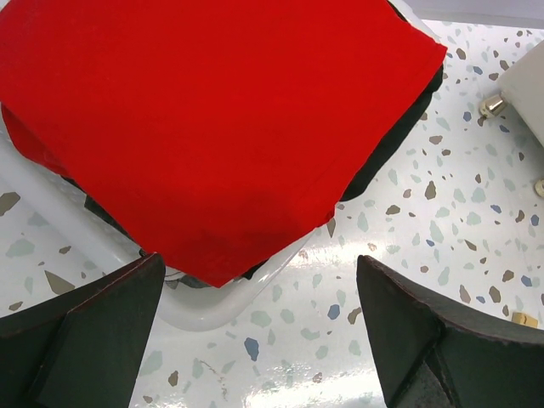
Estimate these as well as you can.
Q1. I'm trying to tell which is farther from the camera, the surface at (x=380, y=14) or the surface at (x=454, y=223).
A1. The surface at (x=454, y=223).

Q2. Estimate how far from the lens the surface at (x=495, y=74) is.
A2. Approx. 464 millimetres.

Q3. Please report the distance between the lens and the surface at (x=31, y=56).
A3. Approx. 182 millimetres.

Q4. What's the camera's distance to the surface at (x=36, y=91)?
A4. Approx. 174 millimetres.

